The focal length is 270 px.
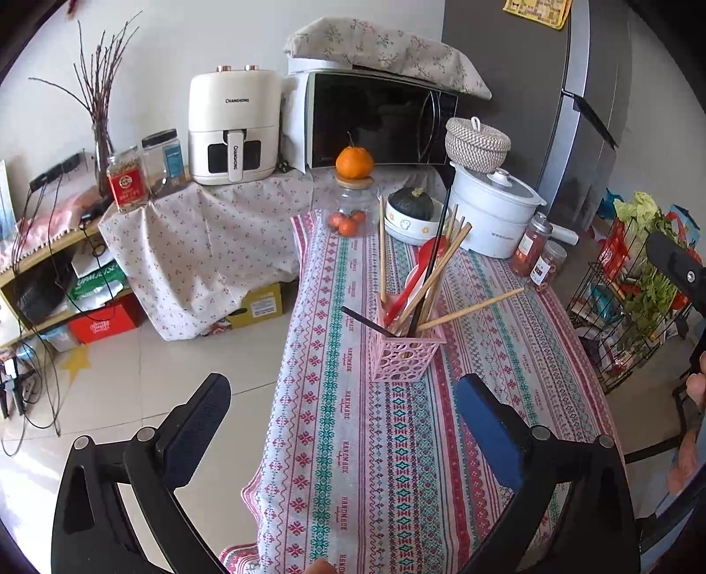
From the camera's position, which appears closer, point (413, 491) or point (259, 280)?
point (413, 491)

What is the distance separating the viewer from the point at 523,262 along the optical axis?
0.555 meters

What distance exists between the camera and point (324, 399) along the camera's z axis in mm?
340

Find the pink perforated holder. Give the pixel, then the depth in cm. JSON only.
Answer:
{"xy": [407, 349], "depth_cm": 31.2}

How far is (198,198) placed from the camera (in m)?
0.561

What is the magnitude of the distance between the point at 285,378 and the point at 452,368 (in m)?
0.250

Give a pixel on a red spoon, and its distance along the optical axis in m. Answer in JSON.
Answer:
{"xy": [424, 254], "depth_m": 0.303}

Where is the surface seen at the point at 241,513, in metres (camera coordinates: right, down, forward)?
(-0.239, 0.494, 0.442)

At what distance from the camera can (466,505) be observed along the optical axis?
9.18 inches

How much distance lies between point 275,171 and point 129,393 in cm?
79.1

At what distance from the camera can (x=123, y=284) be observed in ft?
1.820

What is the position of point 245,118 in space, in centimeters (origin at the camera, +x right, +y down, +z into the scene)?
(-23.1, -41.4, 49.4)

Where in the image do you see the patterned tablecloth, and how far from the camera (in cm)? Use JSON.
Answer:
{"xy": [397, 442], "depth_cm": 30.2}

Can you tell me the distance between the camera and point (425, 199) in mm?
578

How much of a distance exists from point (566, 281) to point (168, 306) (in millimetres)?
1769

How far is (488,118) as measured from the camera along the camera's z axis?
706 mm

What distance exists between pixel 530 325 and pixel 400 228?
35.5 cm

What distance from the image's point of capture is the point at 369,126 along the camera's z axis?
0.595 m

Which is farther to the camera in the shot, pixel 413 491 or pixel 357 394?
pixel 357 394

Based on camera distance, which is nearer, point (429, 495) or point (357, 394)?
point (429, 495)
